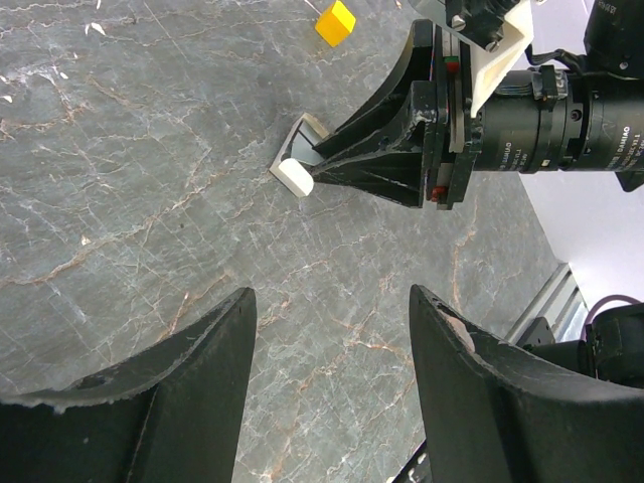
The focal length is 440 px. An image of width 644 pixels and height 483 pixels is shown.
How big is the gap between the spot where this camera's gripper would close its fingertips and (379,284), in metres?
0.206

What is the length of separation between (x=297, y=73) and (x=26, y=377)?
0.286 metres

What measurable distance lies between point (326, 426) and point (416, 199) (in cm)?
15.6

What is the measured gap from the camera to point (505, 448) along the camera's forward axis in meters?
0.064

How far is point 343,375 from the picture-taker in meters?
0.293

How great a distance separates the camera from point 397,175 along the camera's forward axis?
0.278m

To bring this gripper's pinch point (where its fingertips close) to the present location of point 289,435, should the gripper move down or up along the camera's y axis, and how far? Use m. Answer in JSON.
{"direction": "down", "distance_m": 0.093}

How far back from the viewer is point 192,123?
0.900 feet

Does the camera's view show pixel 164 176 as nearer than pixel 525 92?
No

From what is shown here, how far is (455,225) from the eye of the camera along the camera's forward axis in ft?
1.539

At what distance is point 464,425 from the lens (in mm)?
84

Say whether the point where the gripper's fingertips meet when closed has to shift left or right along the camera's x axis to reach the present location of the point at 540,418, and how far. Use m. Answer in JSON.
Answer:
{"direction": "right", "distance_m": 0.024}

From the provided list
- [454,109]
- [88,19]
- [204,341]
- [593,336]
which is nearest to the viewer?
[204,341]

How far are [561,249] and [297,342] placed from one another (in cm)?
58.8

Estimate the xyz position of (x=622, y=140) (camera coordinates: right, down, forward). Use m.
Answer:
(0.154, -0.052, 0.216)

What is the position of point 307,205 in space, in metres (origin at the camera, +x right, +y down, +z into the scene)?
(-0.010, -0.026, 0.322)

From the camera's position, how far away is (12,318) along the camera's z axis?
0.595ft

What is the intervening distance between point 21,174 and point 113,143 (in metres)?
0.048

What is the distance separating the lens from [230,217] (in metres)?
0.272

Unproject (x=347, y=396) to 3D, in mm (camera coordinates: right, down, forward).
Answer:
(17, 104, 290)

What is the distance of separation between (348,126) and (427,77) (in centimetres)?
6.4

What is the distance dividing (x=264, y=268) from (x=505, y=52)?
17.8 cm

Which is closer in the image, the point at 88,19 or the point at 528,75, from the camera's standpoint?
the point at 528,75

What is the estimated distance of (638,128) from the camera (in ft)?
0.698

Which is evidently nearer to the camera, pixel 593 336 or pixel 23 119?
pixel 23 119

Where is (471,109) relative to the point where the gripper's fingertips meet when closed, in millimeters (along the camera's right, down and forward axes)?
(68, -82, 55)

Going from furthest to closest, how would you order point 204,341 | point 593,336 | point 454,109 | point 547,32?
point 547,32
point 593,336
point 454,109
point 204,341
